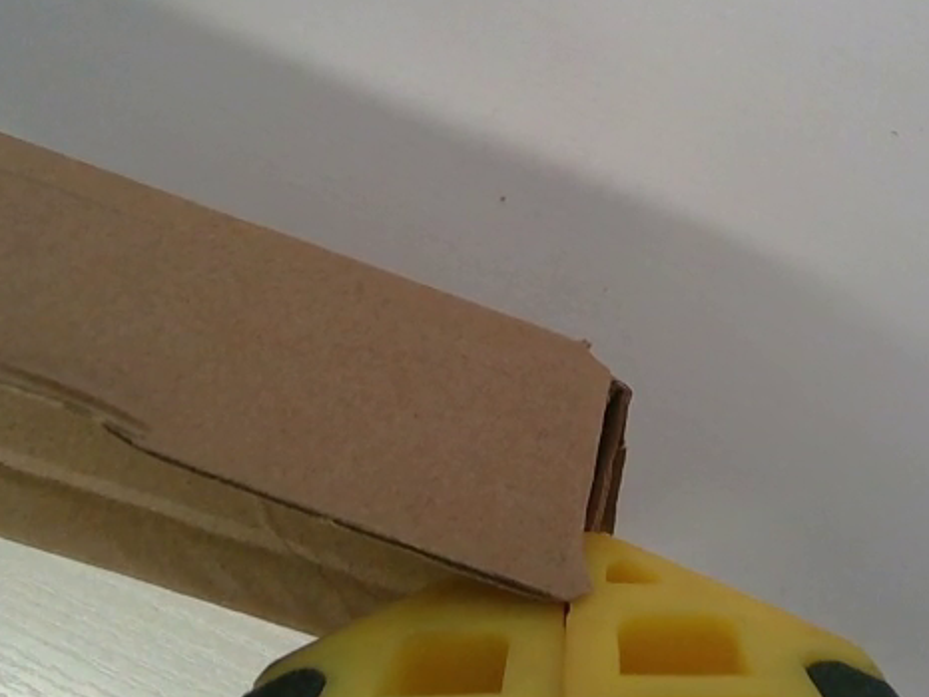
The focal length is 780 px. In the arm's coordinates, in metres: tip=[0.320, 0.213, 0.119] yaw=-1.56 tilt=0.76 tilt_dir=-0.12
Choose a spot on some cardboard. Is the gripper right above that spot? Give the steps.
Cardboard: pixel (407, 464)
Going straight down, the gripper lands at: (508, 548)
Error right in the image ≈ -0.017 m
Error up in the image ≈ 0.013 m
Image right, in the arm's axes = (cos(yaw), sin(yaw)) = (cos(-1.56), sin(-1.56)) = (0.011, -1.000)
Image up, in the arm's axes = (-sin(yaw), cos(yaw)) = (1.000, 0.011)
Move = error right × image right + error up × image up = -0.017 × (0.011, -1.000) + 0.013 × (1.000, 0.011) = (0.013, 0.017) m
New position = tip + move = (0.320, 0.213) + (0.013, 0.017) = (0.333, 0.230) m
Length of the move = √(0.013² + 0.017²) = 0.021 m
Lined up (within 0.02 m)? 0.021 ≥ 0.02, so no
